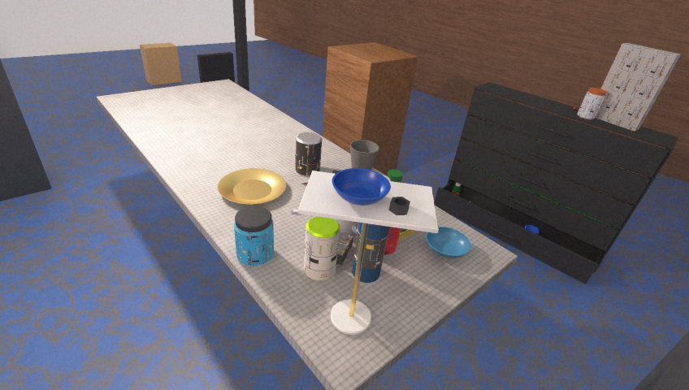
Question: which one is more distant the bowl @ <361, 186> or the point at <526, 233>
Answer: point at <526, 233>

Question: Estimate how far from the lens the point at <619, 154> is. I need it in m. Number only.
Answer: 1.572

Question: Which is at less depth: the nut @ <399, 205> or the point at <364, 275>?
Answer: nut @ <399, 205>

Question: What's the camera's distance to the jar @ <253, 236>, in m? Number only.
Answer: 0.733

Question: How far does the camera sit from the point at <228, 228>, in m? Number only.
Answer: 0.875

